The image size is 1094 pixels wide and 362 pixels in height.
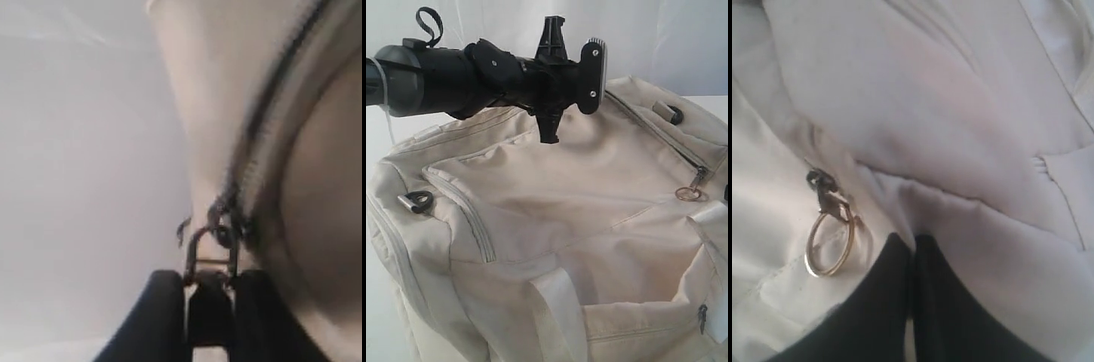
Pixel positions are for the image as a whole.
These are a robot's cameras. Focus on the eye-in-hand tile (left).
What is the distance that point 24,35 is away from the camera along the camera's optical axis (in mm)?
442

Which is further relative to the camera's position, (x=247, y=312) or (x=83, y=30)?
(x=83, y=30)

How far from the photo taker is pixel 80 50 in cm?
45.8

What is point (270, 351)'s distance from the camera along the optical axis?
0.087 metres

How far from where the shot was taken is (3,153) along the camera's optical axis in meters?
0.435

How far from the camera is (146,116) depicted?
0.476m

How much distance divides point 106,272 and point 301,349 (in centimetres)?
38.9

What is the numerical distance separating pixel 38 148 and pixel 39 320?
123 mm

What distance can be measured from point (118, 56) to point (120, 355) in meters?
0.403

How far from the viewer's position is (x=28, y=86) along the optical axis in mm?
442

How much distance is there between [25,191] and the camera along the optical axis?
44.2 cm

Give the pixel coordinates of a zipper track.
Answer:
(328, 44)

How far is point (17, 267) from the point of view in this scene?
44.4 centimetres

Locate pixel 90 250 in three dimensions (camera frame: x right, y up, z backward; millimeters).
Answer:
(-67, -51, -462)

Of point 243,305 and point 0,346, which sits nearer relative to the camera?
point 243,305

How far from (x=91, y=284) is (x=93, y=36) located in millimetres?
185

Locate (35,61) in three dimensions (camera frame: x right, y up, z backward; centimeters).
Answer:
(-10.5, 8.6, -44.5)
